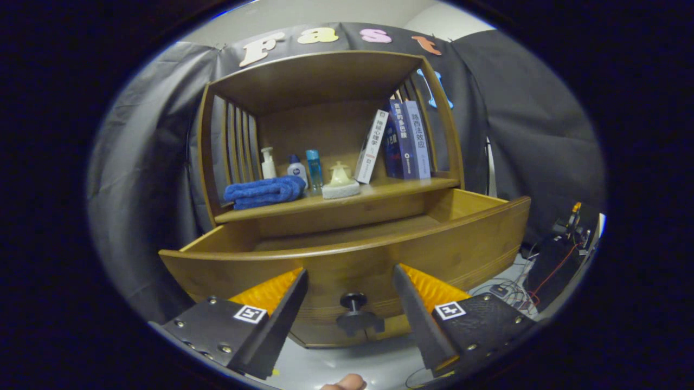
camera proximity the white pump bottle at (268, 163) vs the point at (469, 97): The white pump bottle at (268, 163)
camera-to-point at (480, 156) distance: 793 millimeters
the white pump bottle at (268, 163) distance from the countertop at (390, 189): 421 millimeters
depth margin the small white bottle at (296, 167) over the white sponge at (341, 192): 240 millimeters
